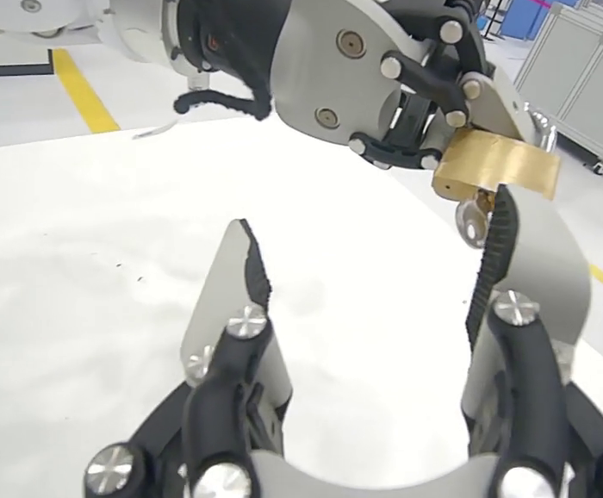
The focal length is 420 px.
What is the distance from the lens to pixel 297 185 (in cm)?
51.1

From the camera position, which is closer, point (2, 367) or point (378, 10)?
point (378, 10)

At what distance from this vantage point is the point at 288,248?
427 millimetres

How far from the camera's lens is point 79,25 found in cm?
17.6

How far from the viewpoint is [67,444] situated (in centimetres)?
27.0

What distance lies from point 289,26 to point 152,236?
0.298 metres

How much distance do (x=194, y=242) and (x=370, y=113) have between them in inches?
11.05

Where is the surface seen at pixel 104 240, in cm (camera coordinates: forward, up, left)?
(39.3, 0.9, 17.9)

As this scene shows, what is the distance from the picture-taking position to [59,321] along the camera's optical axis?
329 mm

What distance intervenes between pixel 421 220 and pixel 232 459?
18.70 inches

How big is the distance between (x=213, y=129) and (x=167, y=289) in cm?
28.0

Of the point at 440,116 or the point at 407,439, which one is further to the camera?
the point at 407,439

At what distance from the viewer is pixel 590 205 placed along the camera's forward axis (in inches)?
84.17

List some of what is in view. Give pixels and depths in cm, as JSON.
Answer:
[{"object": "silver key", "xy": [472, 216], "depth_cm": 17.0}, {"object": "padlock", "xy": [500, 171], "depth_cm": 15.4}]

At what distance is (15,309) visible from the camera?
32.9 centimetres

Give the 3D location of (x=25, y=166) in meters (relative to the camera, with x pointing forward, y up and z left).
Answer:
(0.448, 0.087, 0.289)

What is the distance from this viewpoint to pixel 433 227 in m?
0.507

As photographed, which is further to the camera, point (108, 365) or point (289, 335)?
point (289, 335)
